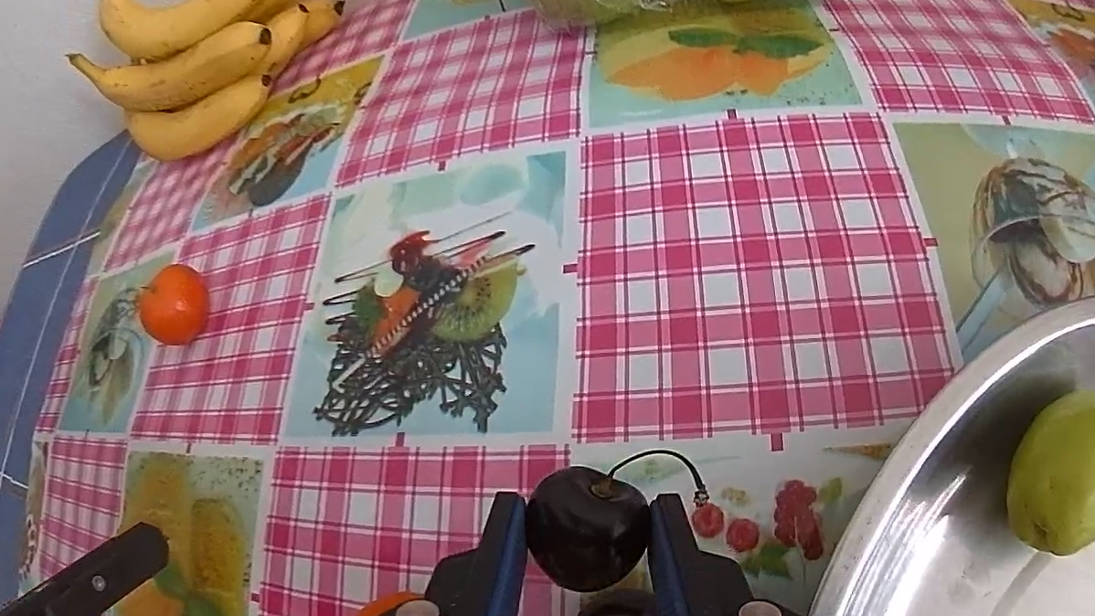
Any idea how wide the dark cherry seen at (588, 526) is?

27 mm.

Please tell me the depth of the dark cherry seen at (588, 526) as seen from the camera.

114 mm.

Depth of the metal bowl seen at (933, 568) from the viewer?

126 mm.

